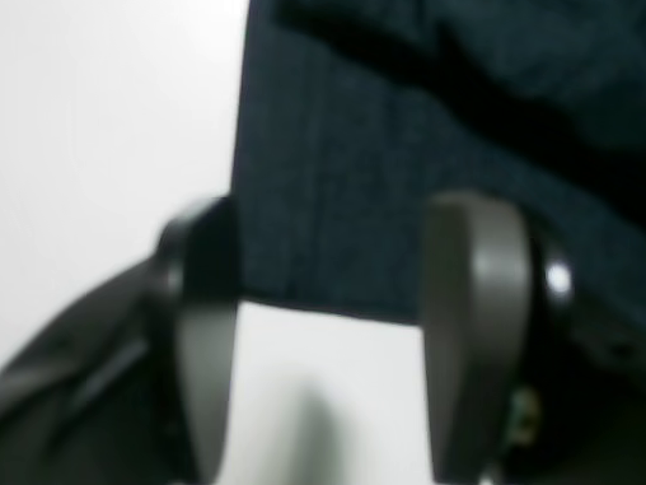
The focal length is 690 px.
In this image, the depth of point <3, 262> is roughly 6.0 in.
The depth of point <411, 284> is 6.4 in.
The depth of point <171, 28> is 6.2 in.
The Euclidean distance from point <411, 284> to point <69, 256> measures 3.1 in.
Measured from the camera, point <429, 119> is 6.5 in away.
